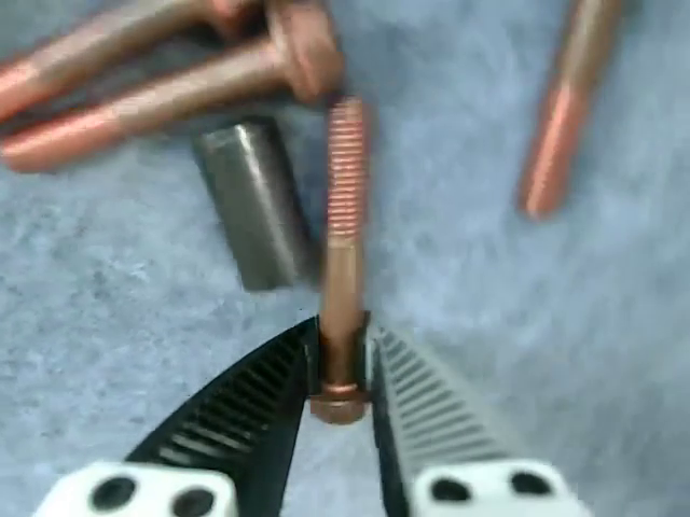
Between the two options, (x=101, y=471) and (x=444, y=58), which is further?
(x=444, y=58)

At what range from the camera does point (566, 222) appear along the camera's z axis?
107 millimetres

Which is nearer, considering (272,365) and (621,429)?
(272,365)

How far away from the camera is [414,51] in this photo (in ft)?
0.31

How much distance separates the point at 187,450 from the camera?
8.2 cm

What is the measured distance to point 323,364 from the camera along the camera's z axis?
118 mm

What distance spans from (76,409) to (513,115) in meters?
0.13

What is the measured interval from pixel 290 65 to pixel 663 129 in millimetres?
75

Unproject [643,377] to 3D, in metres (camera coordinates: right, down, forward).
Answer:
(0.075, 0.030, 0.122)

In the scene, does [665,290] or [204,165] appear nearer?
[204,165]

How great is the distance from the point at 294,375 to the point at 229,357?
0.03 m

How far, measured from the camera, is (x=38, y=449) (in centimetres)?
13.8

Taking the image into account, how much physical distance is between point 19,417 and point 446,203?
128 millimetres

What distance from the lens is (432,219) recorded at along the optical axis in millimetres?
107

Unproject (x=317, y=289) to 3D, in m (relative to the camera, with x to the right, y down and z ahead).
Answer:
(-0.006, 0.007, 0.114)

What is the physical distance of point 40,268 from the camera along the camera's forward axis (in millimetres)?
115

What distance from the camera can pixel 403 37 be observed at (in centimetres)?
9.2
